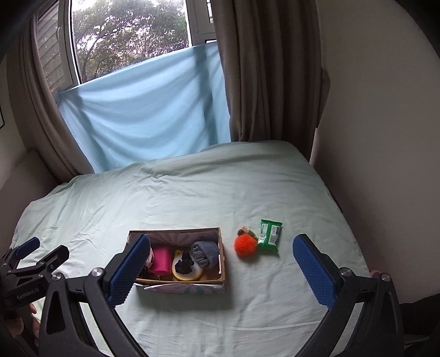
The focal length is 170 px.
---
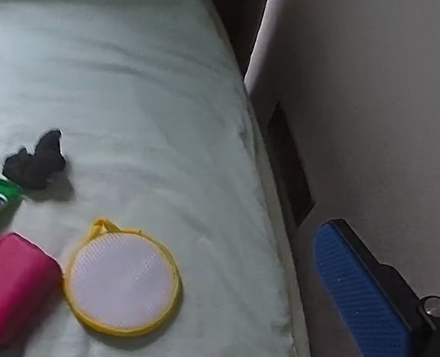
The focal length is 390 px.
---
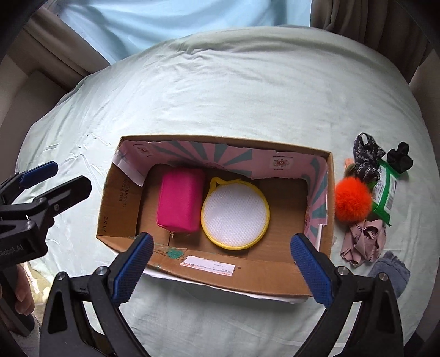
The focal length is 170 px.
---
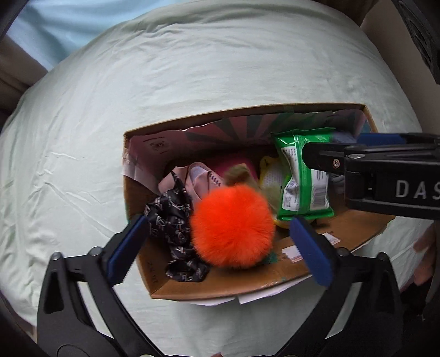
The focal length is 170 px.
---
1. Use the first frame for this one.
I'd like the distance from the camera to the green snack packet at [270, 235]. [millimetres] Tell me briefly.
Close to 517 millimeters.
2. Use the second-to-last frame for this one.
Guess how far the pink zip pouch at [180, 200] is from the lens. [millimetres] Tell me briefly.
Maybe 251 millimeters.
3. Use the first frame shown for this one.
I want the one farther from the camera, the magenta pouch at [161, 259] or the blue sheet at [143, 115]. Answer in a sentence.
The blue sheet, it's more distant.
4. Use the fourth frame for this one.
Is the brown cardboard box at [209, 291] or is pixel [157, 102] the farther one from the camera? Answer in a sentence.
I think pixel [157, 102].
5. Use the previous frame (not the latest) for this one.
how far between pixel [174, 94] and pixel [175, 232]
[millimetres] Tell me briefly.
Around 330 millimeters.
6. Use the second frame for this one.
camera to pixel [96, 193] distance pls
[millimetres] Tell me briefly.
Around 406 millimeters.
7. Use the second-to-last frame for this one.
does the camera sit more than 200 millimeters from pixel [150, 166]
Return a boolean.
True
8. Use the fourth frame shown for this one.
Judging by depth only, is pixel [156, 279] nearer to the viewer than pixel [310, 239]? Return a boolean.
False
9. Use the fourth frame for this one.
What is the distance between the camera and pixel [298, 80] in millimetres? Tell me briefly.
Looks like 275 millimeters.
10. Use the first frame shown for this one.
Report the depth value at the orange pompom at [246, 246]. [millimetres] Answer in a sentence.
The depth is 490 millimeters.
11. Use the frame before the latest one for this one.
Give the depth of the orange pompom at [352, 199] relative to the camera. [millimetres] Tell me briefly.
Estimated at 190 millimeters.
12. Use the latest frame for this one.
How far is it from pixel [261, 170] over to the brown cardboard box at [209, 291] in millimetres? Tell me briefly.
About 166 millimeters, straight-line.
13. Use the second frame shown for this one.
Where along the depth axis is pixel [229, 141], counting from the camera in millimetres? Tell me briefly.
Approximately 482 millimeters.
